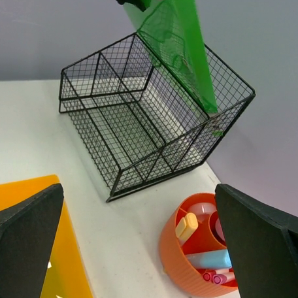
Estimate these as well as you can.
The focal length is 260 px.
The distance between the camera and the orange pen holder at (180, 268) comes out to 14 inches.
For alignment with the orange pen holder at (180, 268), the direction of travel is right.
